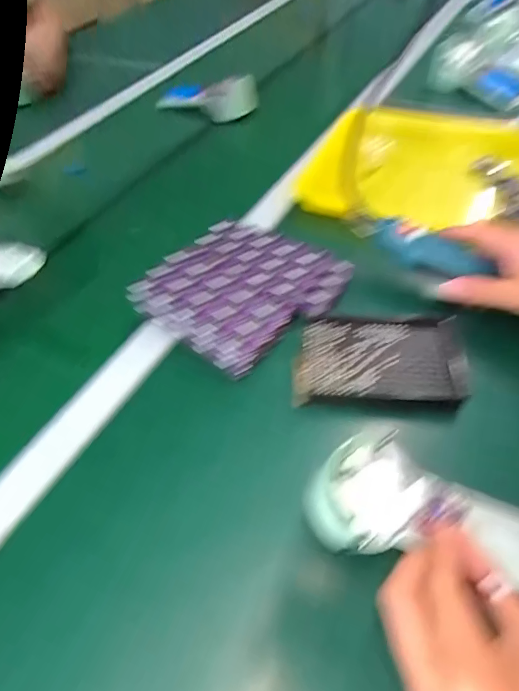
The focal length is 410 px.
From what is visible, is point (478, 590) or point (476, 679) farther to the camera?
point (478, 590)

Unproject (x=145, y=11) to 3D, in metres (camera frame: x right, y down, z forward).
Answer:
(-0.324, -0.951, 1.175)

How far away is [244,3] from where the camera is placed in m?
1.005

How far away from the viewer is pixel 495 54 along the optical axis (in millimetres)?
691

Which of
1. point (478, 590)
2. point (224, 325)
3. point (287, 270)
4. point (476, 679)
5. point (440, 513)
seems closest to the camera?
point (476, 679)

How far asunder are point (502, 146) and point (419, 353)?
0.436m

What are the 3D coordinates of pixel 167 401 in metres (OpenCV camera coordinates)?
(-0.143, 0.088, 0.642)

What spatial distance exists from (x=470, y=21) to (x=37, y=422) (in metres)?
1.087

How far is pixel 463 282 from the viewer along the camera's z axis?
0.381m

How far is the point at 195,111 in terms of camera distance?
0.716 m

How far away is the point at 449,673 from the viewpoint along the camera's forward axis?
186 mm

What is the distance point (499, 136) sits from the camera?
59.6cm

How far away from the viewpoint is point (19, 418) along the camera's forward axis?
20.31 inches

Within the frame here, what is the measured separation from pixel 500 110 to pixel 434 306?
1.739 ft

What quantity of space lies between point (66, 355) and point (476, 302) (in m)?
0.470

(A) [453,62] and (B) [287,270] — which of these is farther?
(A) [453,62]

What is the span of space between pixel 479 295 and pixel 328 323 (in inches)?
5.40

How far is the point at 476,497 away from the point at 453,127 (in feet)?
1.779

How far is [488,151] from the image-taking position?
0.626 meters

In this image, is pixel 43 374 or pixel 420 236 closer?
pixel 420 236

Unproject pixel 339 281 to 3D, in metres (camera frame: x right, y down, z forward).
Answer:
(0.083, -0.066, 0.426)

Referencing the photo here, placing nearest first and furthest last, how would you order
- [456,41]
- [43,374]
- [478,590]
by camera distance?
[478,590], [43,374], [456,41]

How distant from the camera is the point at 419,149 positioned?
2.080 feet
